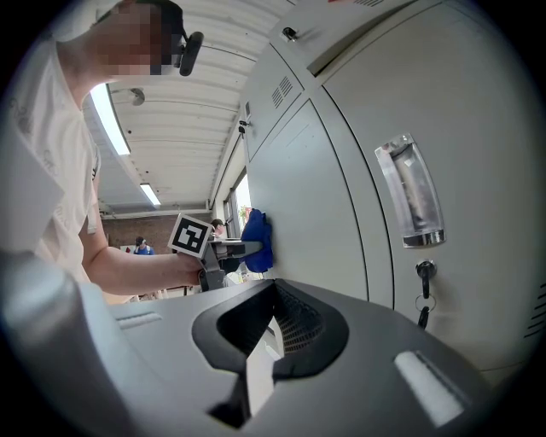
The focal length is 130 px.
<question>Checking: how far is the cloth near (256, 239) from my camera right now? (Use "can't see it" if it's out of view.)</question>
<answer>29.0 cm</answer>
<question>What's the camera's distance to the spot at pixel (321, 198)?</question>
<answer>17.7 cm</answer>
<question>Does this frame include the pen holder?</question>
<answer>no</answer>
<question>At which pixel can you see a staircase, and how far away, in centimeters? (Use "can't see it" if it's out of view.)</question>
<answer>can't see it</answer>
